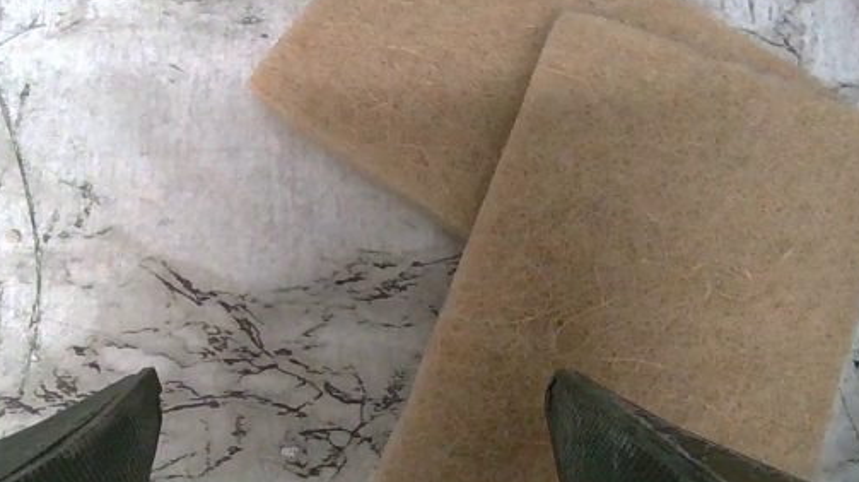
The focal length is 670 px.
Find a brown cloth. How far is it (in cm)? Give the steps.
Location: (673, 246)
Endpoints: (462, 261), (830, 407)
Size in pixels = √((830 − 462)² + (407 − 261)²) = 396 px
Real size ≈ 9.8 cm
Depth = focal length × real size ÷ size in pixels = 670 × 9.8 ÷ 396 = 16.6 cm
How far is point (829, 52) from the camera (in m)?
0.20
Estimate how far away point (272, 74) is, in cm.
18.8
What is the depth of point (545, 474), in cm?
16.0
